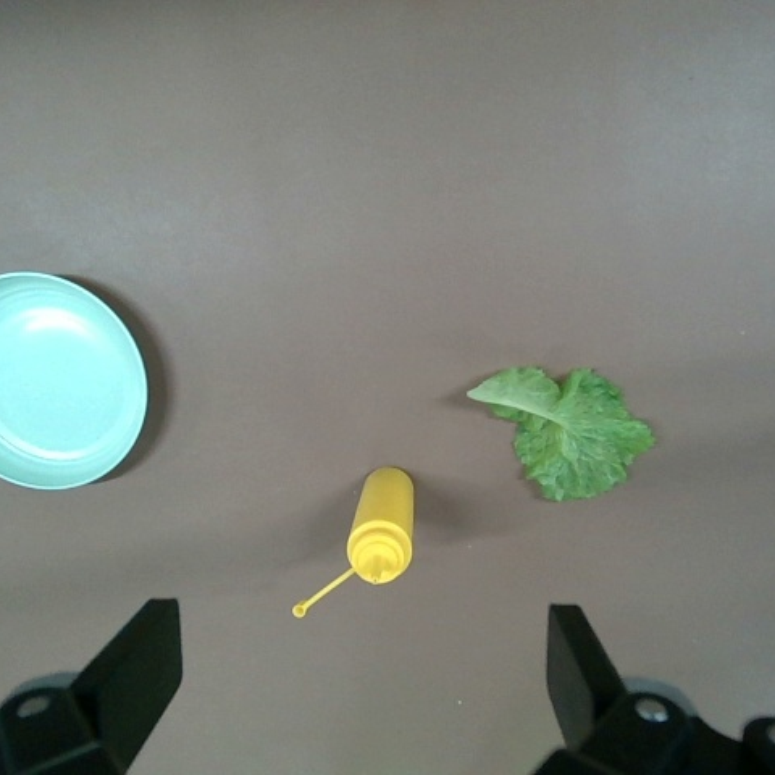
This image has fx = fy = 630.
**Question:** What's the distance from the claw tips to the green lettuce leaf? Round it.
**Answer:** 42 cm

**Question:** How far off are the gripper fingertips from the yellow squeeze bottle? Round it.
**Answer:** 28 cm

